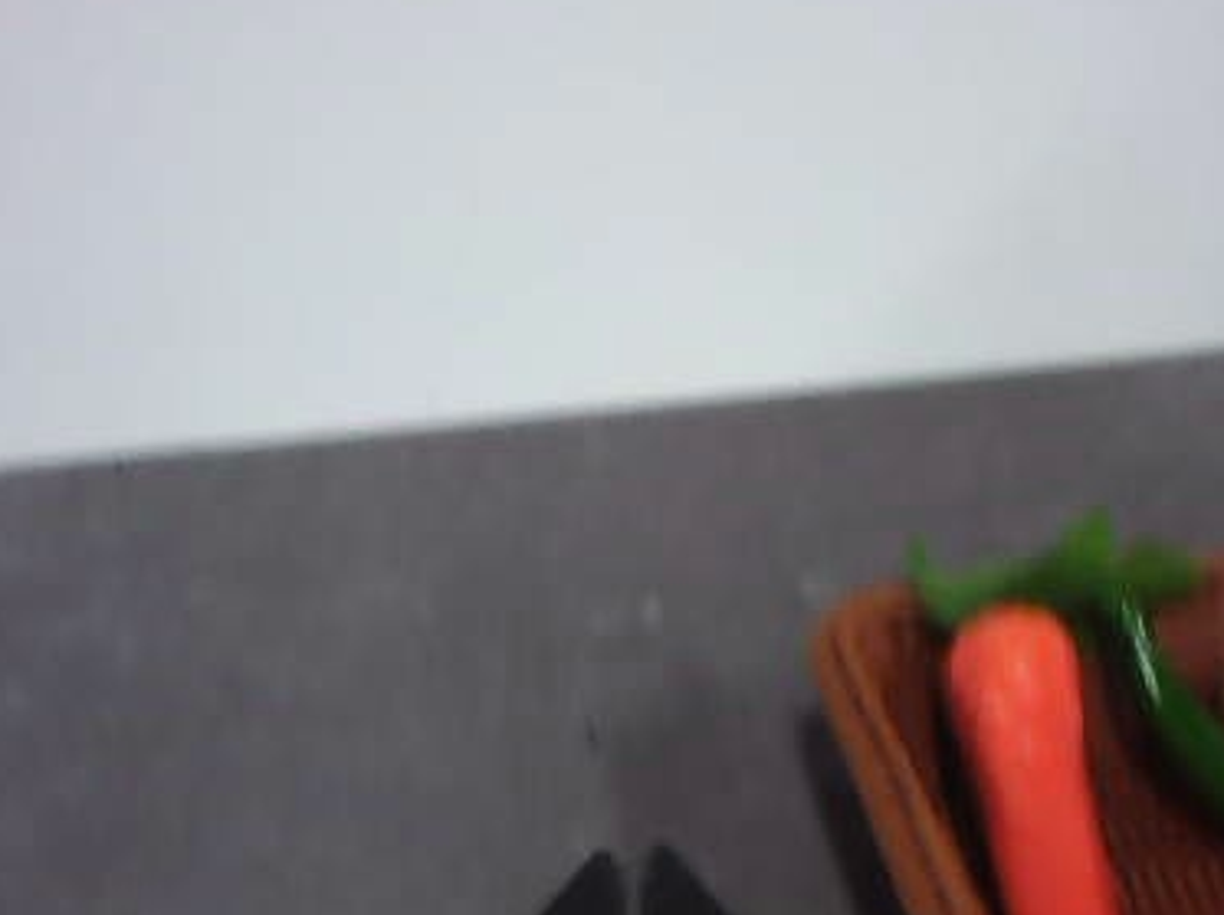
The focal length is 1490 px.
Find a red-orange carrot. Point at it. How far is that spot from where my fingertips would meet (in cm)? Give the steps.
Where the fingertips would meet: at (647, 891), depth ≈ 12.3 cm
Red-orange carrot: at (1015, 696), depth ≈ 40.4 cm
Forward = object depth − fingertip depth = 40.4 − 12.3 = 28.1 cm
Right of the fingertips ≈ 10.2 cm
Down from the fingertips ≈ 1.5 cm
Total distance = √(forward² + right² + down²) = √(28.1² + 10.2² + 1.5²) = 29.9 cm
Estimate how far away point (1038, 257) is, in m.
0.754
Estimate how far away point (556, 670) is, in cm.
55.7
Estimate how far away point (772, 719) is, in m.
0.519
